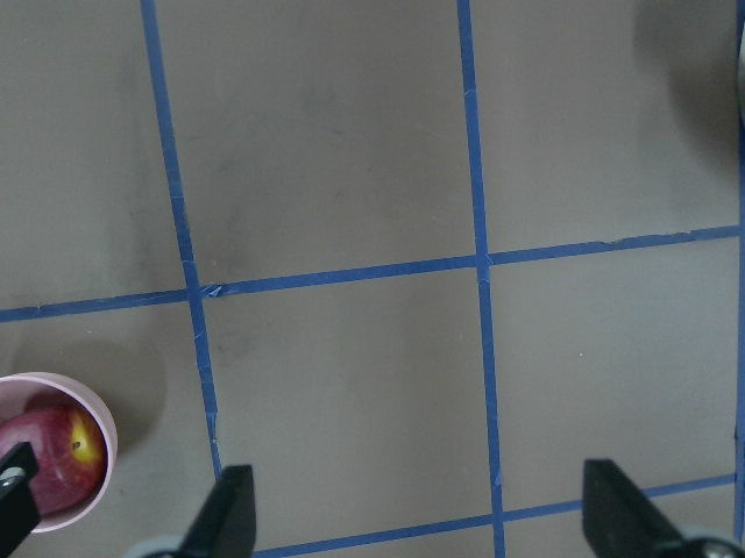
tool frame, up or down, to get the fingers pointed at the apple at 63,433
To aim directly at the apple at 63,433, the end effector must shift, in its own frame, down.
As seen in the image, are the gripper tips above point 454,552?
Yes.
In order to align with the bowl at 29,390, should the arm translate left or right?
The bowl at 29,390 lies to the gripper's left.
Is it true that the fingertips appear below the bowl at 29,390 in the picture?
Yes.
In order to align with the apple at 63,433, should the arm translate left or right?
The apple at 63,433 lies to the gripper's left.
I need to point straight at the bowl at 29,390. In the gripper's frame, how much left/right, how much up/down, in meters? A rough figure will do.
The alignment correction needed for the bowl at 29,390 in the gripper's own frame is 0.28 m left and 0.05 m down.
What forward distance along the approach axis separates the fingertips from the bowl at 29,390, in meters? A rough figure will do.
The bowl at 29,390 lies ahead of the gripper tips, along the gripper axis, by 0.25 m.
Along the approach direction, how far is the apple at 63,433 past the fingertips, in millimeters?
The apple at 63,433 lies ahead of the gripper tips, along the gripper axis, by 217 mm.
